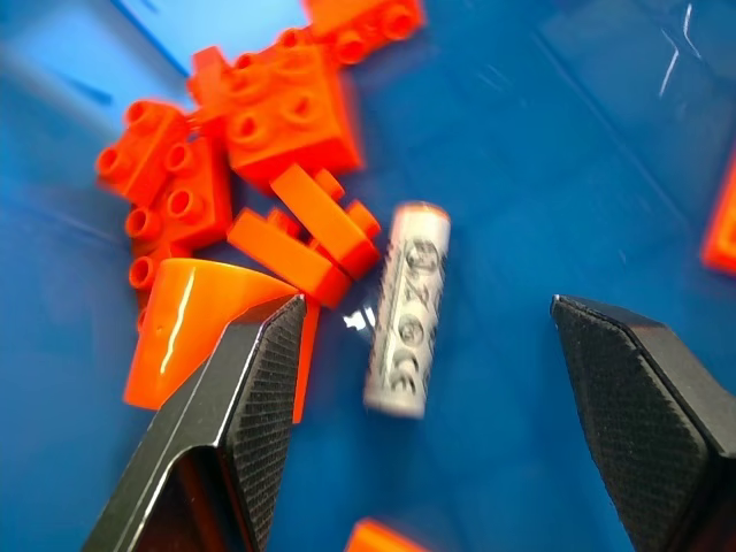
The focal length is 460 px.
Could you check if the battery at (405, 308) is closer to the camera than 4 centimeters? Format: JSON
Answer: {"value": false}
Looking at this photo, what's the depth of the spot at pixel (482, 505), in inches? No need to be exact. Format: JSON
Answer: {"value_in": 4}
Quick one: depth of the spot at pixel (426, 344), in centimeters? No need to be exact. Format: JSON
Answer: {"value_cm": 10}
